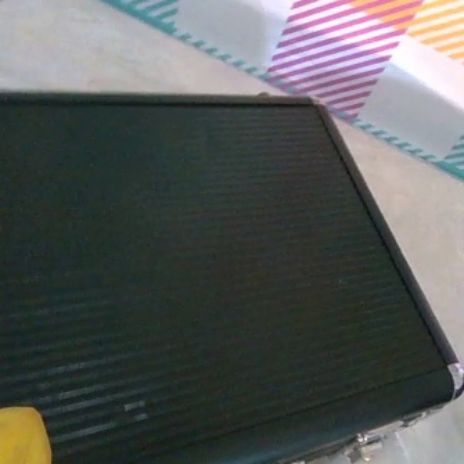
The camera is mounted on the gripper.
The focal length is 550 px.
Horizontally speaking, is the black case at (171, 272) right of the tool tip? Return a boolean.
false
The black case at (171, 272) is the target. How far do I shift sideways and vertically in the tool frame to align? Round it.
left: 0.06 m and down: 0.05 m
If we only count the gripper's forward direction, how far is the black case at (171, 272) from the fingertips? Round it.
0.14 m
